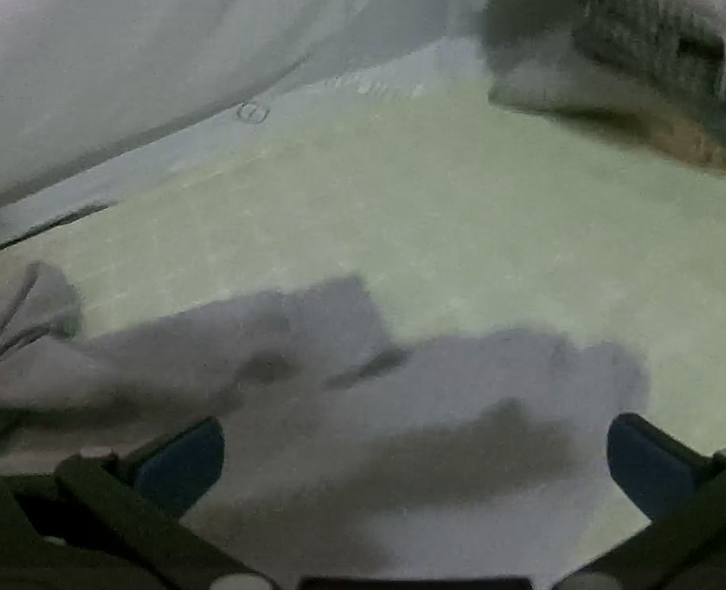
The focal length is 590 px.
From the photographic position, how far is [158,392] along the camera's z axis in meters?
0.287

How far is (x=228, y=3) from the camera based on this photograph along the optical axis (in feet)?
1.534

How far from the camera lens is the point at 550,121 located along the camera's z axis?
0.502 meters

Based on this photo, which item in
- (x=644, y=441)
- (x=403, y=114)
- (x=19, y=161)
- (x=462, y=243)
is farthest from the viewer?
(x=403, y=114)

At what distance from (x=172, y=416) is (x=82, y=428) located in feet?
0.176

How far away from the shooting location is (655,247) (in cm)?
33.0

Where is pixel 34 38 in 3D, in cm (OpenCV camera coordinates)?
(-27.6, -20.4, 39.8)

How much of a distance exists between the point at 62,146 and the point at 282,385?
0.350m

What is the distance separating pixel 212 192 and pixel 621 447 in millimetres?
436

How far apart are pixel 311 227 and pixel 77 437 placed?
217 mm

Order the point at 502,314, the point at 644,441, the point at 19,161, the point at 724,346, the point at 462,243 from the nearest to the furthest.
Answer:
the point at 644,441, the point at 724,346, the point at 502,314, the point at 462,243, the point at 19,161

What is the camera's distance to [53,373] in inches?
11.63

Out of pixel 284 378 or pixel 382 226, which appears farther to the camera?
pixel 382 226

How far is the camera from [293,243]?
0.402 m

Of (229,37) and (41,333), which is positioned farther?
(229,37)

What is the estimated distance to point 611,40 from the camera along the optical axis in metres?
0.419

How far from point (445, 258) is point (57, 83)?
14.12 inches

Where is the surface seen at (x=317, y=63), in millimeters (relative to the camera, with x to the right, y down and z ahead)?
(-49, -230, 557)

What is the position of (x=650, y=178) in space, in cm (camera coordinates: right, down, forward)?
(21.2, -8.6, 39.5)

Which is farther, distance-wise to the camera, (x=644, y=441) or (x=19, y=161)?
(x=19, y=161)

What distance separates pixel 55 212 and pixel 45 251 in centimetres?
6.0

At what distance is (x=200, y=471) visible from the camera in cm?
11.7

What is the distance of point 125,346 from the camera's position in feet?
1.122
